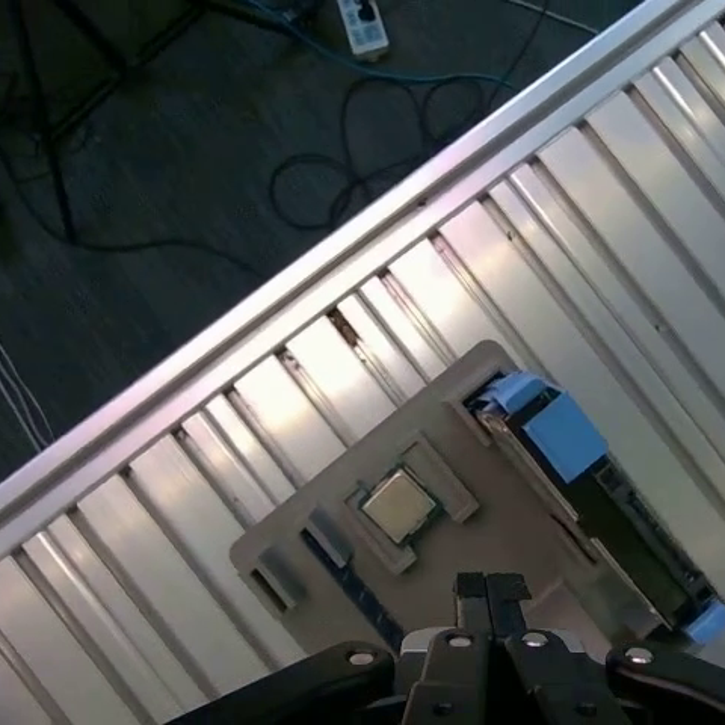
When handing tools across in bottom-to-top image order, which of the power strip or the small square silver processor chip at column 399, row 505 passes over last?
the power strip
If a sensor reports each object's distance from the lens in meters, which reading would be lower, the small square silver processor chip at column 399, row 505 or the power strip?
the small square silver processor chip
Adding atmospheric haze in post, where far objects fade toward gray, which of the power strip or the small square silver processor chip at column 399, row 505 would keep more of its original color?
the small square silver processor chip
